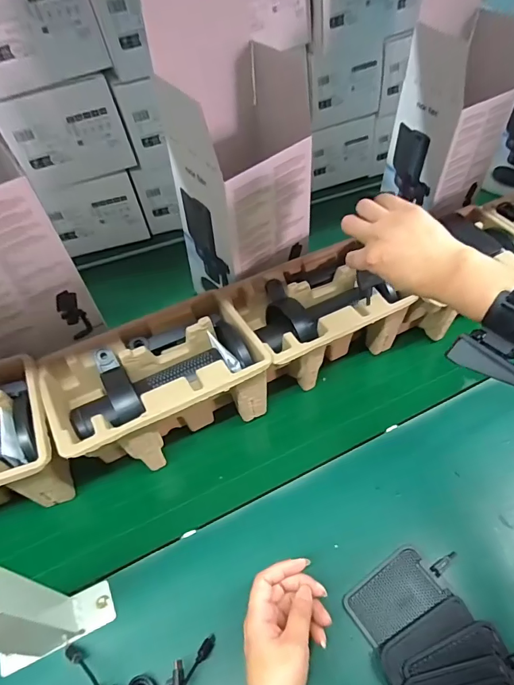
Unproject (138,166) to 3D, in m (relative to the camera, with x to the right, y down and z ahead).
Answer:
(-0.177, -0.265, 0.717)

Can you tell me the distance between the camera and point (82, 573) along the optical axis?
1.501ft

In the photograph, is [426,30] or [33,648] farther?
[426,30]

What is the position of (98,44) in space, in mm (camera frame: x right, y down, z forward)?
(-194, -370, 615)

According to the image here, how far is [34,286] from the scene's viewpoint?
548mm

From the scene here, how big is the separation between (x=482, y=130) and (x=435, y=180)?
0.101 metres

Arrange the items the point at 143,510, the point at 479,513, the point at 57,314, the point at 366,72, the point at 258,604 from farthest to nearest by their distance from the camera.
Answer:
the point at 366,72
the point at 57,314
the point at 143,510
the point at 479,513
the point at 258,604

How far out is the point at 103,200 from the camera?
725 millimetres

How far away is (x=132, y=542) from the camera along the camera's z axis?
48.8cm

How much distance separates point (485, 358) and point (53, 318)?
0.525m

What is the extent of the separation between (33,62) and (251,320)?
1.321 ft

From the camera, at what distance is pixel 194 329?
0.508m

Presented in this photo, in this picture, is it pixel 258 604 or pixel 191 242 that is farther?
pixel 191 242

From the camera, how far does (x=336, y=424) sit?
0.580 m

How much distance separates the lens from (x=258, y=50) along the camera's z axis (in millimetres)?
573

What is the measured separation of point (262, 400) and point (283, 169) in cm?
28.4

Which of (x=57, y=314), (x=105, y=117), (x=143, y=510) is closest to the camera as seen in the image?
(x=143, y=510)

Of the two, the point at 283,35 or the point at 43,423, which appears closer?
the point at 43,423

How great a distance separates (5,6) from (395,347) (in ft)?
2.025

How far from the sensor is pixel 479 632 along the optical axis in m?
0.332

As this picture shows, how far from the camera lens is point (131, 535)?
48.9 cm

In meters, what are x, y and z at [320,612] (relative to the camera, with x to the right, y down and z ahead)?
(0.059, 0.249, 0.344)

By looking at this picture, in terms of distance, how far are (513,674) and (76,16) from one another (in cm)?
86.2
